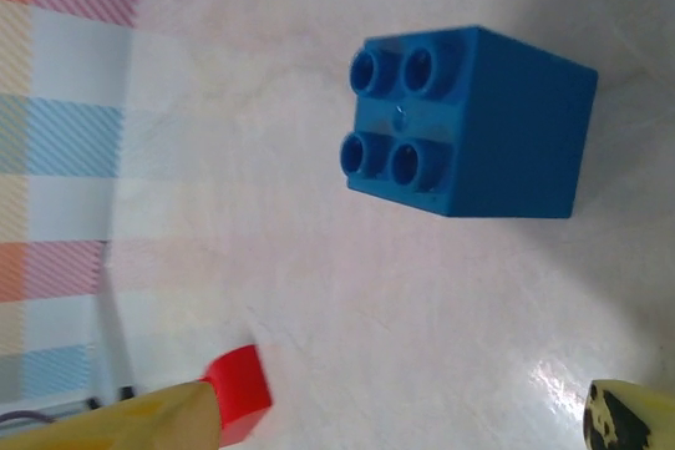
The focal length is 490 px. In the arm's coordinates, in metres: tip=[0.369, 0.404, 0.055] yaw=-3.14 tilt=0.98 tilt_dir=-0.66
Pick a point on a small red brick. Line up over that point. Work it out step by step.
Small red brick: at (240, 394)
Spot straight below the gripper: (520, 374)
Error right in the image ≈ -0.148 m
Error up in the image ≈ -0.033 m
Image right, in the arm's axes = (cos(yaw), sin(yaw)) = (cos(-3.14), sin(-3.14)) = (-1.000, -0.002)
Image up, in the arm's axes = (-sin(yaw), cos(yaw)) = (0.002, -1.000)
Move = error right * image right + error up * image up = -0.148 * (-1.000, -0.002) + (-0.033) * (0.002, -1.000) = (0.148, 0.033) m
New position = tip + move = (0.369, 0.404) + (0.148, 0.033) = (0.517, 0.437) m
Length of the move = sqrt(0.148^2 + 0.033^2) = 0.152 m
Lined up to begin with (within 0.02 m)? 0.152 >= 0.02, so no
